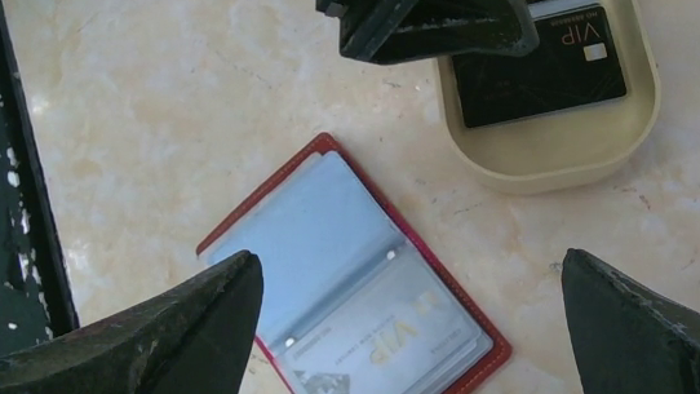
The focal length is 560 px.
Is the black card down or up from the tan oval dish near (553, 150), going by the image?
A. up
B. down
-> A
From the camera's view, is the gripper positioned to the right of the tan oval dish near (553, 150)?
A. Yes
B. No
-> B
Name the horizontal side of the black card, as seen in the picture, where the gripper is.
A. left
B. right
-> A
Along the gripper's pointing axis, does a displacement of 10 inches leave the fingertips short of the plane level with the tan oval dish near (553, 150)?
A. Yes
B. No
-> B
